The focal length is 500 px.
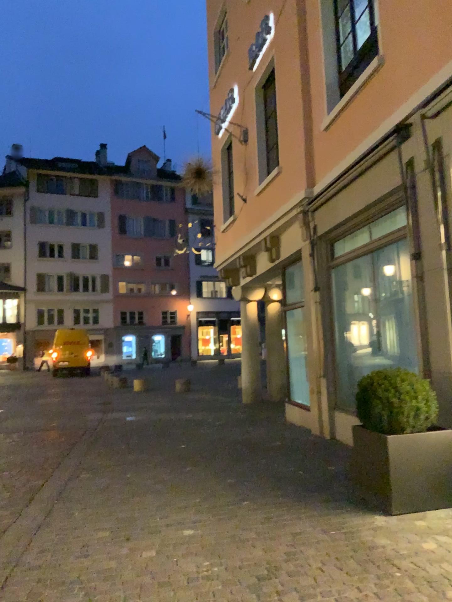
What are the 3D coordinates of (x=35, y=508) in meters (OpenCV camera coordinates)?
(-1.64, 1.85, 4.35)

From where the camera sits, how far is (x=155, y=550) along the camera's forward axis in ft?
10.9

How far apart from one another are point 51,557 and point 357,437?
8.15ft

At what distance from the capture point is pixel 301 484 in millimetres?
4633

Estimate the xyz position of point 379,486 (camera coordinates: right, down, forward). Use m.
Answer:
(1.19, 1.49, 3.88)

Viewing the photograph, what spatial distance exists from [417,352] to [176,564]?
286cm

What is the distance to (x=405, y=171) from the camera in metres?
4.69

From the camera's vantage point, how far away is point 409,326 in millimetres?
4777

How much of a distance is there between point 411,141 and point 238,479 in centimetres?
360

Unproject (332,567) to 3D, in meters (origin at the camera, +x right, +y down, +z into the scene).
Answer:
(0.62, 1.59, 2.92)

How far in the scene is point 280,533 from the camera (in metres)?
3.47

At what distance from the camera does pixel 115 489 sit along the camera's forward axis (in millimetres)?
4824

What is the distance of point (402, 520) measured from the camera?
141 inches

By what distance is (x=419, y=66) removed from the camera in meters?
4.44

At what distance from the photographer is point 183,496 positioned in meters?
4.49

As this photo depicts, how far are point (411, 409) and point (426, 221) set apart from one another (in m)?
1.71
